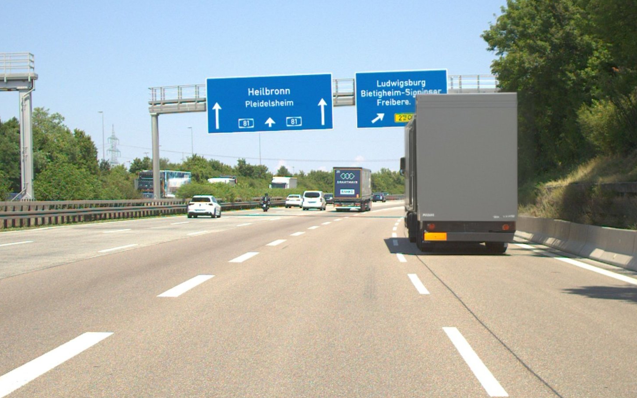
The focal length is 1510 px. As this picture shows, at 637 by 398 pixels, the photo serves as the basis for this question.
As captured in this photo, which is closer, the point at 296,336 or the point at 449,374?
the point at 449,374

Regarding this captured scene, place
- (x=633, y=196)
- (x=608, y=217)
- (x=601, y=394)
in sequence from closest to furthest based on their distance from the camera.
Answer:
(x=601, y=394) < (x=633, y=196) < (x=608, y=217)

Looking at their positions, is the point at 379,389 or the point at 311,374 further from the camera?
the point at 311,374

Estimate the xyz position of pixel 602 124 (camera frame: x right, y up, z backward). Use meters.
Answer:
(10.40, 2.71, -55.28)

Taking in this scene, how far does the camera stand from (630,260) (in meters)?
33.8

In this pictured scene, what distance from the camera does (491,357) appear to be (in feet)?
47.9

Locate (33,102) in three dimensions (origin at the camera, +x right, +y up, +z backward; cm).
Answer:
(-1362, 458, -7217)

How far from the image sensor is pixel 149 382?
12390 millimetres

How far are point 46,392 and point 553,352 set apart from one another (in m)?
5.62

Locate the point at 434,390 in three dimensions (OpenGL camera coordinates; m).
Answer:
(0.94, -1.54, -12.21)

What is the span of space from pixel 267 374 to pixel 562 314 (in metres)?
7.60

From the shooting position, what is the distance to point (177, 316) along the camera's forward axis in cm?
1901

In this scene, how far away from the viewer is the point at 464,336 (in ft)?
55.0

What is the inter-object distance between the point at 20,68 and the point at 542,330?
190 ft

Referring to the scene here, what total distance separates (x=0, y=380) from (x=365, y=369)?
3.28 meters

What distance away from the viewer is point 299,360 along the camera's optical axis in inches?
560

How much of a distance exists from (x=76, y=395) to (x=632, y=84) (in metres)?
40.6

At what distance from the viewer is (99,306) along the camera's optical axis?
2033 centimetres

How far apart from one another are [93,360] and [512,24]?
5716 centimetres

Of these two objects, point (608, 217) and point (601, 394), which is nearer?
point (601, 394)

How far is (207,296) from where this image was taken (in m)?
22.7

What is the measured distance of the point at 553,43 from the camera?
6128cm

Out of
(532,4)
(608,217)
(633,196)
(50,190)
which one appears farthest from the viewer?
(50,190)
